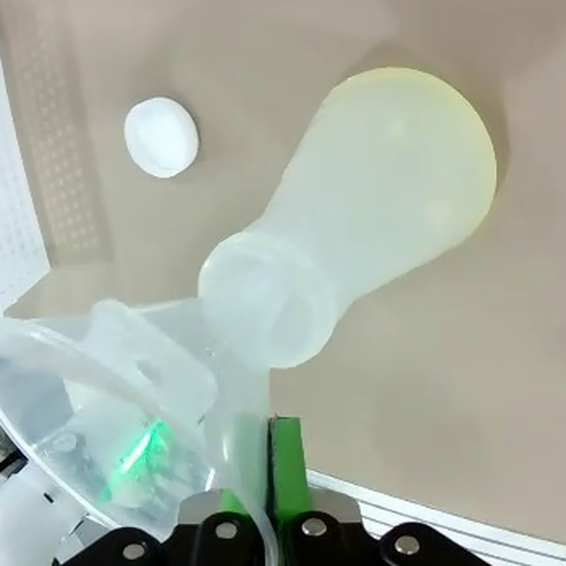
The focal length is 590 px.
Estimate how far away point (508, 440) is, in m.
0.360
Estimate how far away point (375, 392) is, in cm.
40.0
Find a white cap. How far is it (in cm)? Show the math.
Pixel: (159, 126)
Edges: (144, 103), (179, 172)
Apparent span = sqrt((179 - 144)^2 + (172 - 103)^2) = 77 px
Physical span ≈ 5.3 cm
Depth = focal length * physical span / apparent span = 590 * 5.3 / 77 = 40.6 cm
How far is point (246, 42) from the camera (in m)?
0.318
